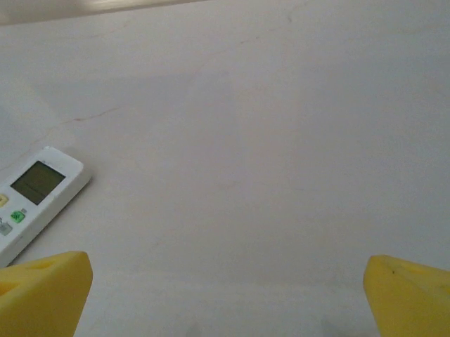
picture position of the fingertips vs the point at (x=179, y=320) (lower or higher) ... higher
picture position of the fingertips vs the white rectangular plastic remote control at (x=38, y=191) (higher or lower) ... lower
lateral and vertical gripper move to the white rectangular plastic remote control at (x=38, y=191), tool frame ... left by 13.6 cm, down by 3.1 cm
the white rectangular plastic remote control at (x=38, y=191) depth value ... 19.8 cm
